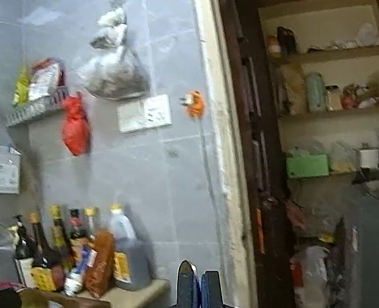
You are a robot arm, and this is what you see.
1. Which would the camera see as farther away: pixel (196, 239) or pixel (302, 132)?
pixel (302, 132)
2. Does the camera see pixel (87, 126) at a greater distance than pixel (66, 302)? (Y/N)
Y
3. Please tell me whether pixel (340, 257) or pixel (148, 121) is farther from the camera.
pixel (340, 257)
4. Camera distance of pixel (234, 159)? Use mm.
approximately 872 millimetres
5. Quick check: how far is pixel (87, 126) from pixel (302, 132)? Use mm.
approximately 1476 millimetres
